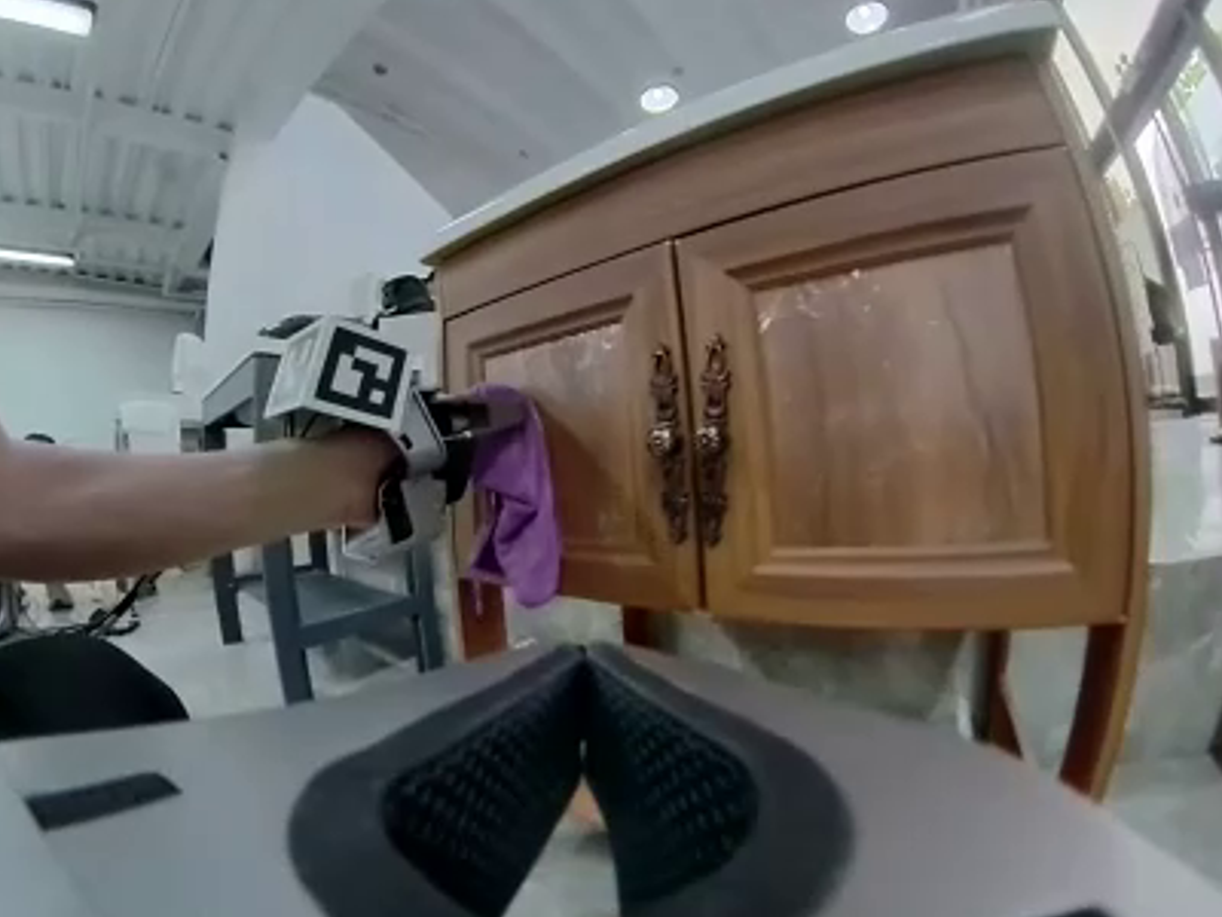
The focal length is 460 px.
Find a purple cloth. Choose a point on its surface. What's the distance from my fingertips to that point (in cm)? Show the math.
Where the fingertips would meet: at (560, 635), depth ~ 10.7 cm
Purple cloth: at (517, 551), depth ~ 40.7 cm
Ahead = object depth - fingertip depth = 40.7 - 10.7 = 30.0 cm
Right of the fingertips ~ -5.8 cm
Down from the fingertips ~ 6.8 cm
Distance = sqrt(ahead**2 + right**2 + down**2) = sqrt(30.0**2 + (-5.8)**2 + 6.8**2) = 31.3 cm
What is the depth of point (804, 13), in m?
4.456
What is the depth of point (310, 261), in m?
3.362
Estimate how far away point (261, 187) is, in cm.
242.7
